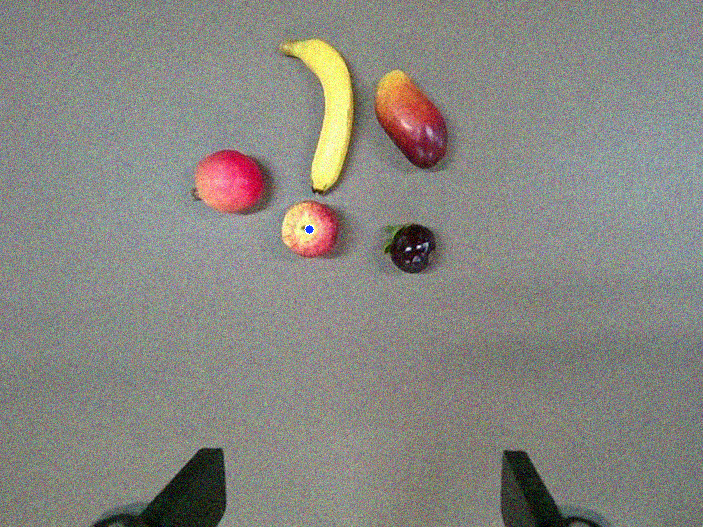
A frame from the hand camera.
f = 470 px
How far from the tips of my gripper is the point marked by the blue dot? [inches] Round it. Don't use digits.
Seventeen inches.
